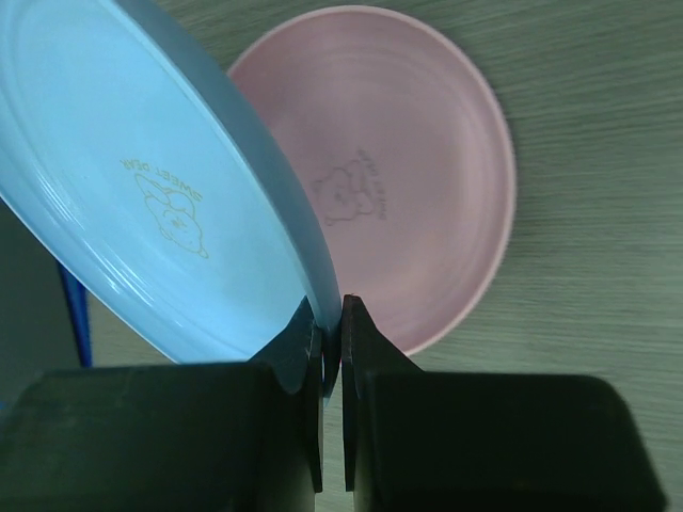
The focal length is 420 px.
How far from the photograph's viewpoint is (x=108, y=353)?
37.8cm

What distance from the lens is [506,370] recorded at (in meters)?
0.230

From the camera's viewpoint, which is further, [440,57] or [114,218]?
[440,57]

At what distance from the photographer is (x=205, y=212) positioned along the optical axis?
155mm

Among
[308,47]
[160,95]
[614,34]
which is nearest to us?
[160,95]

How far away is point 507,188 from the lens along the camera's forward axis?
211 millimetres

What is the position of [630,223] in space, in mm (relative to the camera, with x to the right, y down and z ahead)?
(136, -15, 196)

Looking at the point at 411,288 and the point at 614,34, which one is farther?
the point at 411,288

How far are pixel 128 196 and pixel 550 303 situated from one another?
21.0 cm

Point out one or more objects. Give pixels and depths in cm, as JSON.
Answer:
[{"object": "pink plate", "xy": [406, 181], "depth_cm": 24.0}, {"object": "light blue plate", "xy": [149, 203], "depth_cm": 17.4}]

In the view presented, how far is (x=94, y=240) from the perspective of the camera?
212 mm

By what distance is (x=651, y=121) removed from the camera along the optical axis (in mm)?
188

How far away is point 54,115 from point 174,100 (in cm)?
8.1

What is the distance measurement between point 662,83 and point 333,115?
16.4cm

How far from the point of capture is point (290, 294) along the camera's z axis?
155mm

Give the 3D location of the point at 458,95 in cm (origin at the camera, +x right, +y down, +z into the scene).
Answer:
(6.1, -8.5, 22.0)

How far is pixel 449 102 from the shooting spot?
22.3 centimetres

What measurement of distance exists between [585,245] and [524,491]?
208 millimetres
